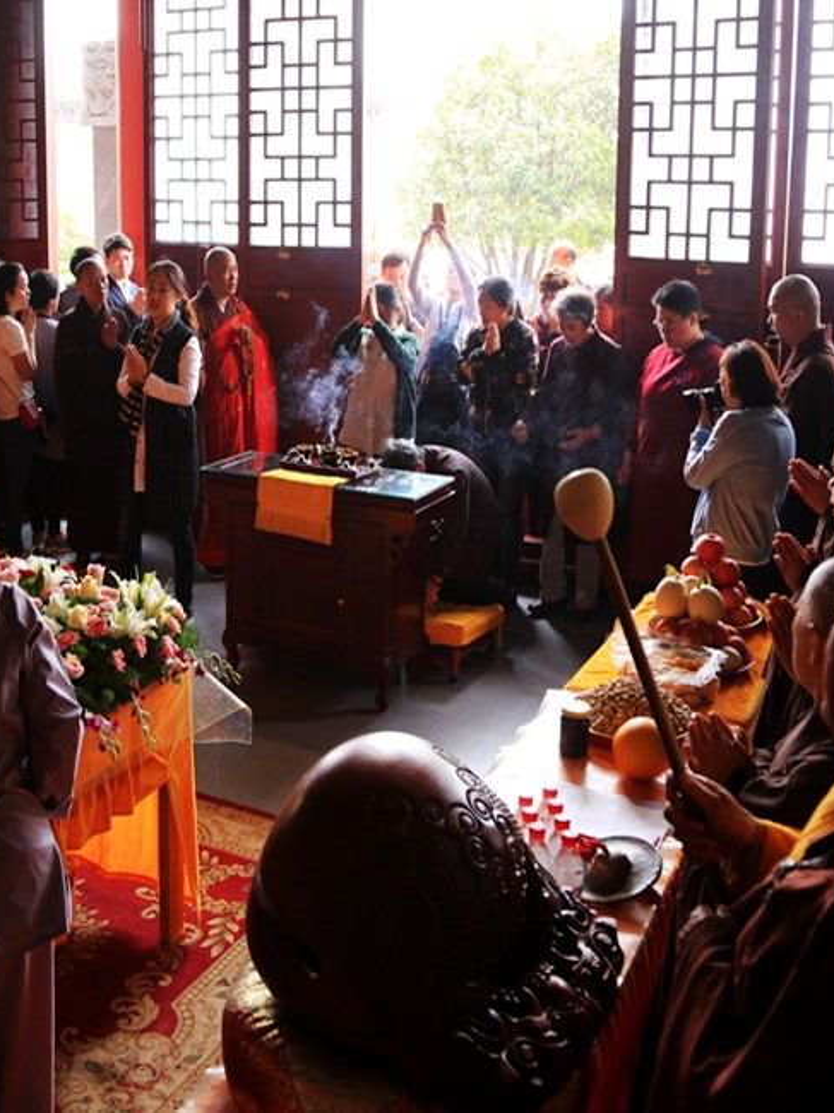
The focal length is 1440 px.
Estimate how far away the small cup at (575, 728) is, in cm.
330.1
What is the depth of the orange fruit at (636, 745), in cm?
311.9
